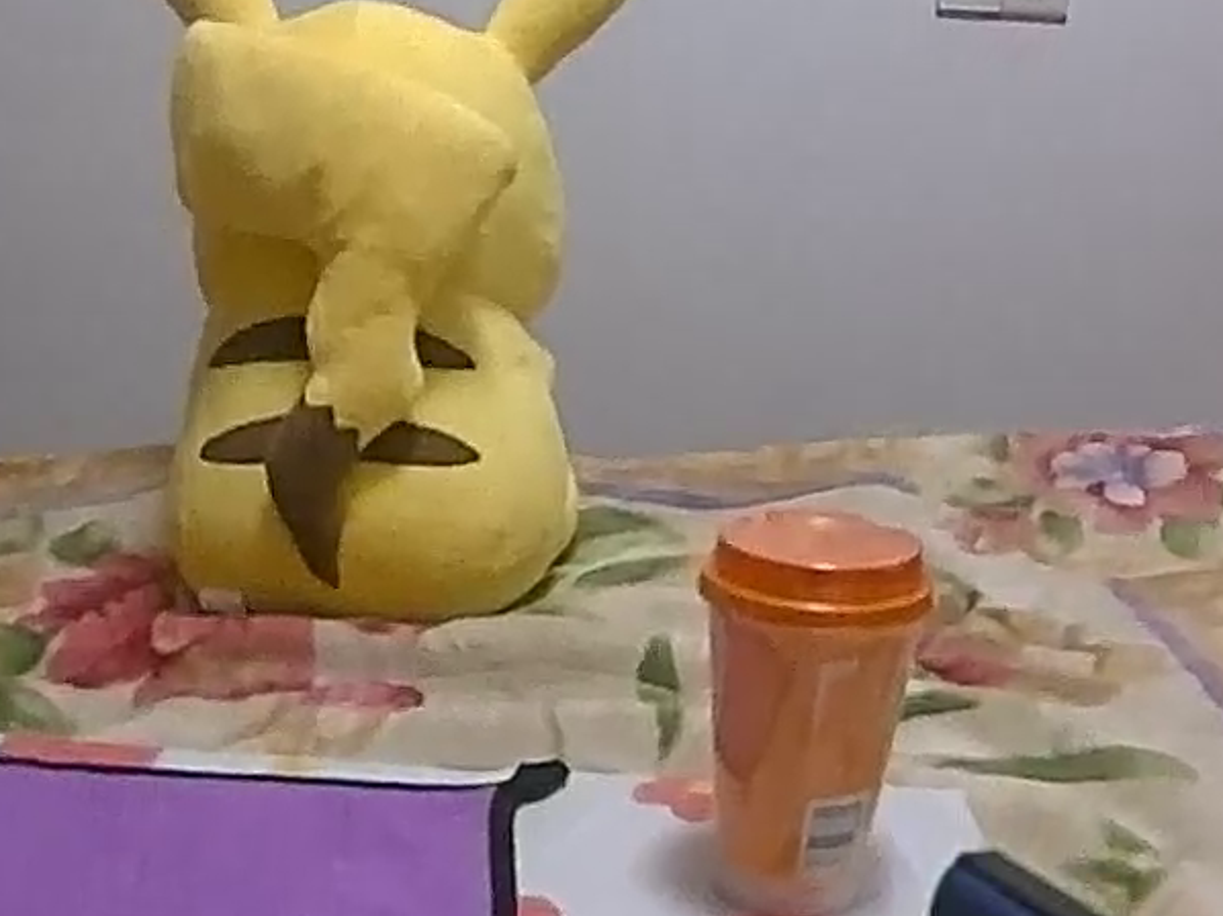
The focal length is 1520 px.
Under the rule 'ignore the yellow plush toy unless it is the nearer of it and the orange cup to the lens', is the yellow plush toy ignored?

yes

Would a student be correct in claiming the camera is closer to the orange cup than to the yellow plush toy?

yes

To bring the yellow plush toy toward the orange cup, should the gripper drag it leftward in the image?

no

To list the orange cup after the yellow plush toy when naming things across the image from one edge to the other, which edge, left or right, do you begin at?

left

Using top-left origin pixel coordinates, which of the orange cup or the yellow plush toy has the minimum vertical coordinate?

the yellow plush toy

